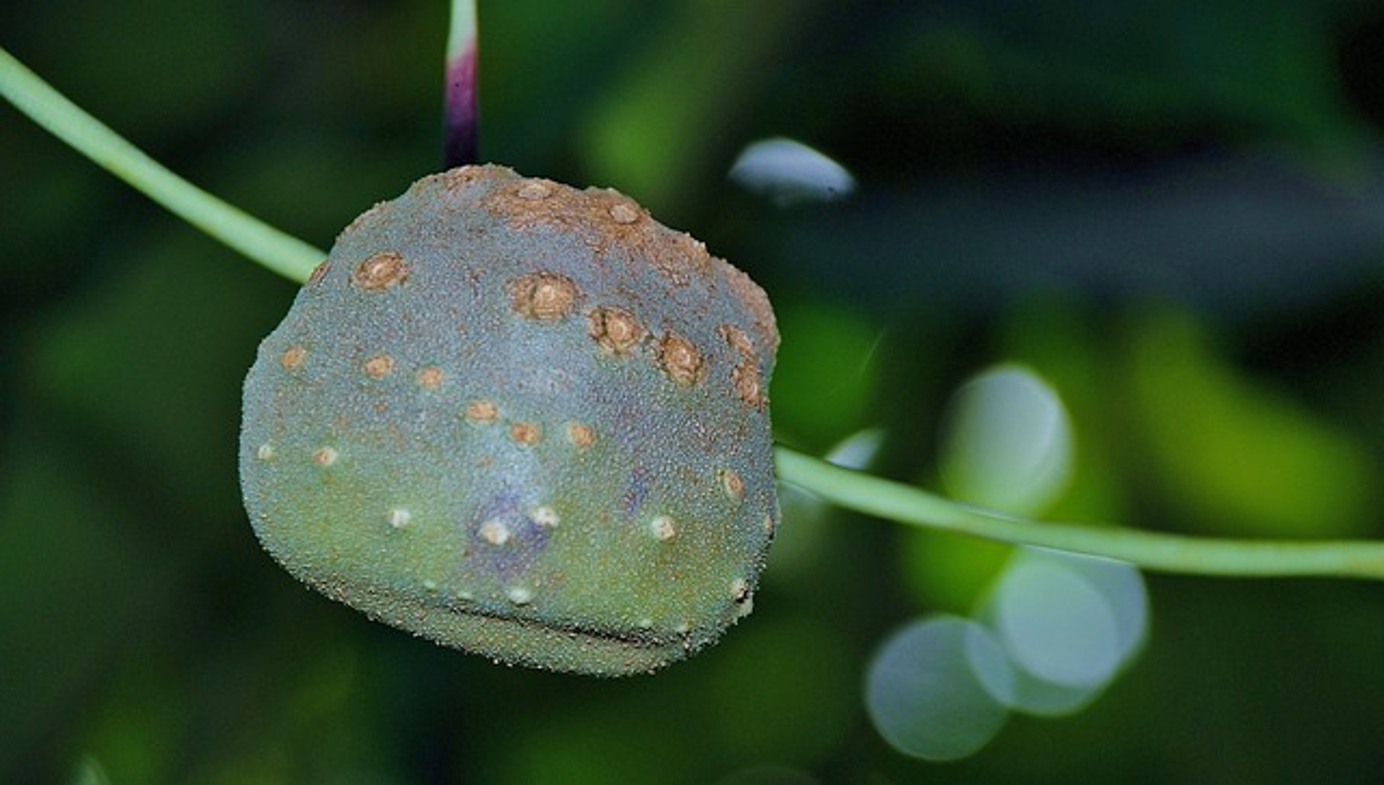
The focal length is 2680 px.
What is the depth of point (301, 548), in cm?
24.3
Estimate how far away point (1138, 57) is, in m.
0.386
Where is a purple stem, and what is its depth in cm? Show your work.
Position in the image: (461, 107)
Endpoints: (457, 165), (466, 40)
Apparent size = sqrt((466 - 457)^2 + (165 - 40)^2) = 125 px
Actual size ≈ 1.2 cm
Distance from the camera = focal length * actual size / apparent size = 2680 * 1.2 / 125 = 25.7 cm
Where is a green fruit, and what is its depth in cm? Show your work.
Position in the image: (522, 427)
Endpoints: (262, 349), (777, 509)
Apparent size = sqrt((777 - 262)^2 + (509 - 349)^2) = 539 px
Actual size ≈ 4.9 cm
Distance from the camera = focal length * actual size / apparent size = 2680 * 4.9 / 539 = 24.4 cm
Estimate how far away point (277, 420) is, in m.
0.245
